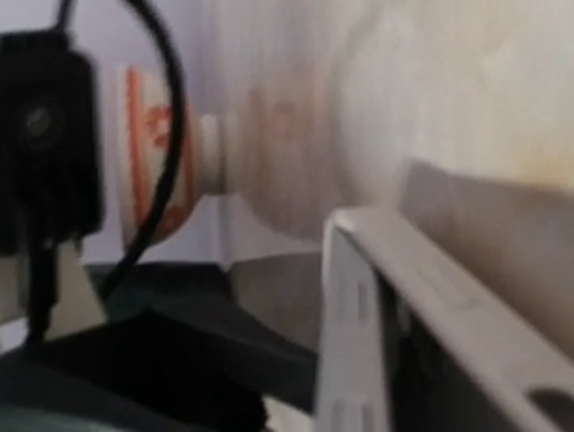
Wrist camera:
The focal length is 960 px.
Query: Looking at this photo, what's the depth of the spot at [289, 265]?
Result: About 33.6 cm
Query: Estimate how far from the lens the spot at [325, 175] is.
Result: About 26.1 cm
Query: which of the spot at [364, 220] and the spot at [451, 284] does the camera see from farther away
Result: The spot at [364, 220]
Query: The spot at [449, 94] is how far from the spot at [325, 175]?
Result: About 10.9 cm
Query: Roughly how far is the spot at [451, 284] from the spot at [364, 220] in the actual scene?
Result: About 3.8 cm
